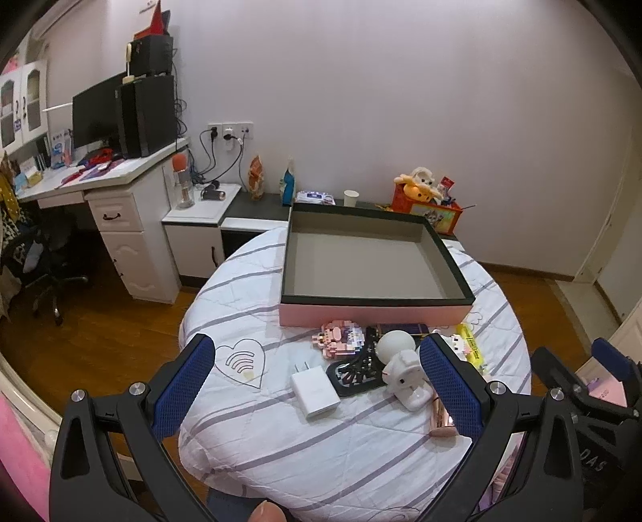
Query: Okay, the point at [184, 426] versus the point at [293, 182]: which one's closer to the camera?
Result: point at [184, 426]
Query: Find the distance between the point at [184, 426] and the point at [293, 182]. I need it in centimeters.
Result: 108
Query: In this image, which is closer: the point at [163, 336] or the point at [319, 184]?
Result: point at [163, 336]
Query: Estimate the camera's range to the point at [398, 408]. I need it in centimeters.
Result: 24
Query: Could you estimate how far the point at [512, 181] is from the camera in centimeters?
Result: 117
